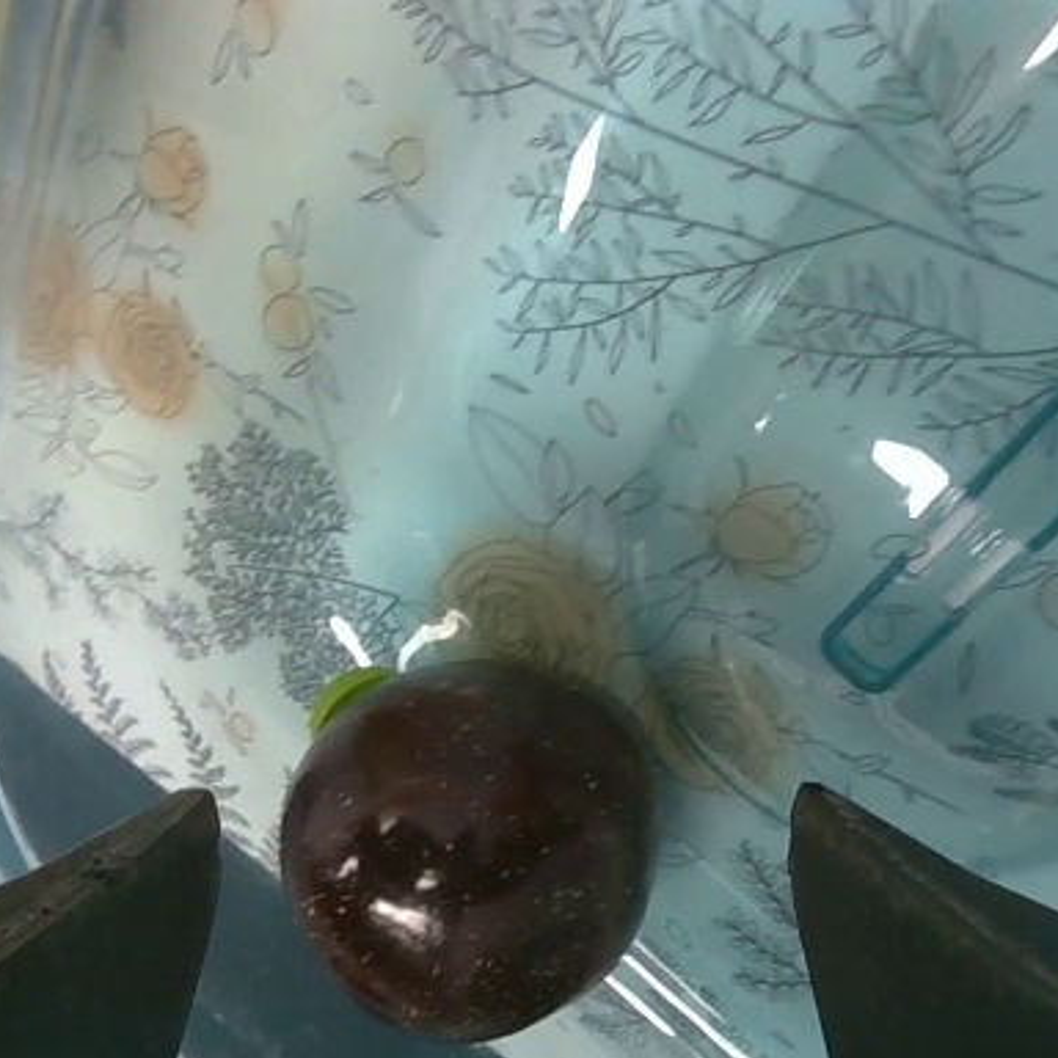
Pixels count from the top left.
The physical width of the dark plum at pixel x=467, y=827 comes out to 2.4 inches.
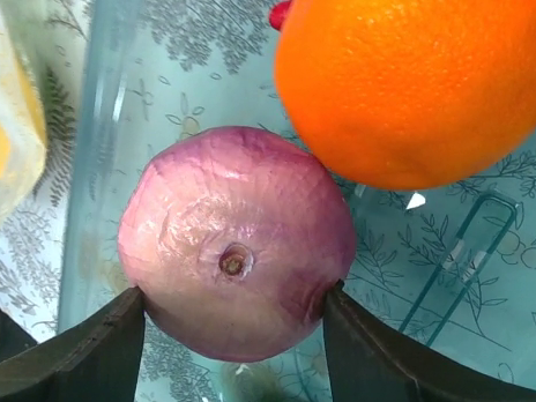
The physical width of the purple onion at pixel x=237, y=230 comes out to 2.6 inches.
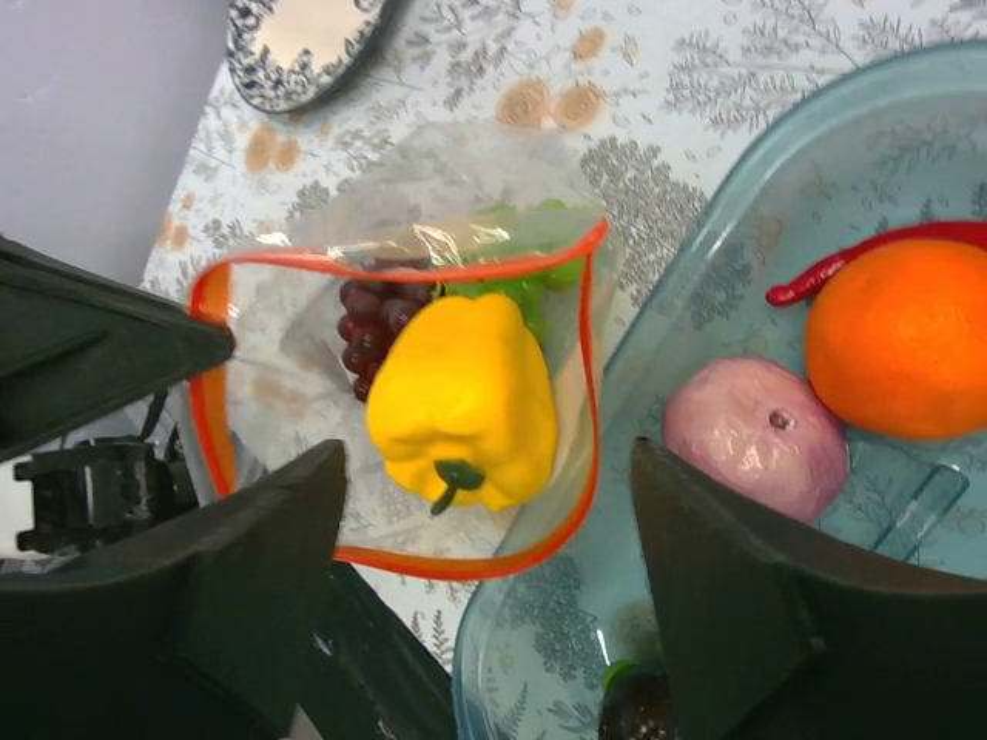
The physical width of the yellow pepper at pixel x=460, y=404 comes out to 3.0 inches.
